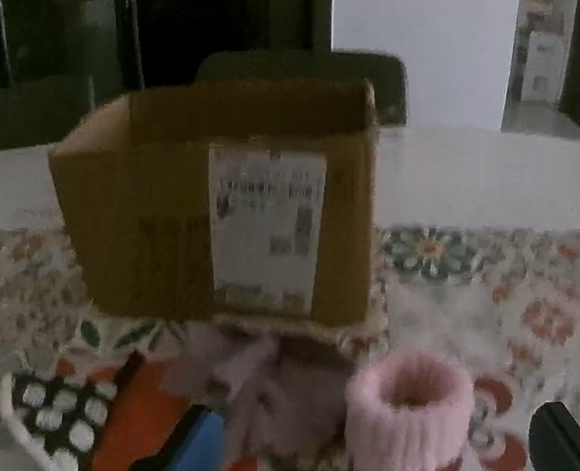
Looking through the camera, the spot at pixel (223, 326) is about 30 cm away.
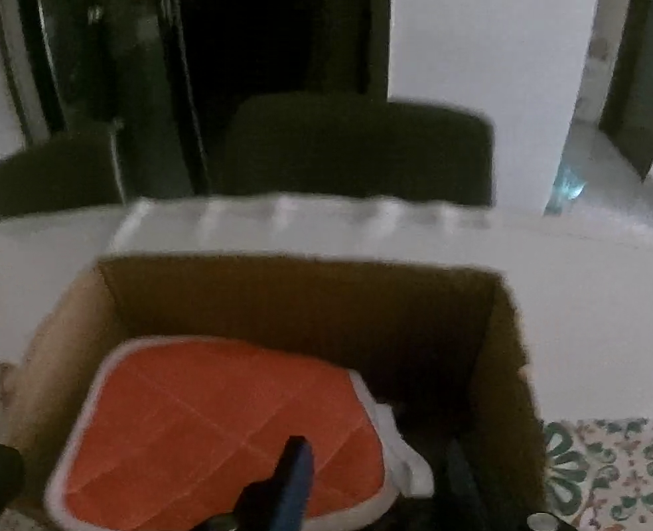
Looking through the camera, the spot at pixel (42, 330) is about 18 cm away.
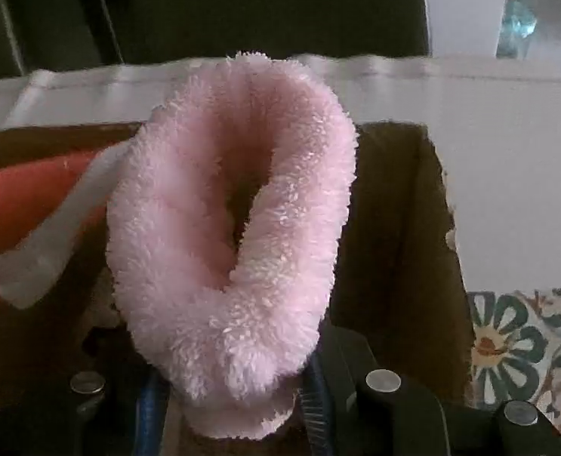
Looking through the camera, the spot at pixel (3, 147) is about 22 cm away.
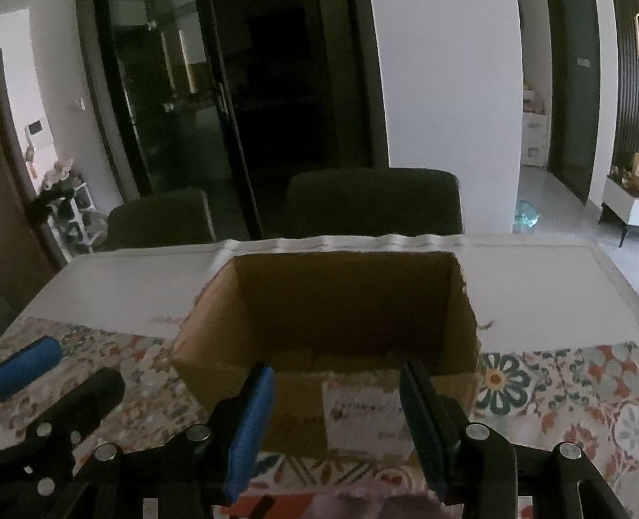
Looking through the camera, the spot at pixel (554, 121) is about 252 cm away.
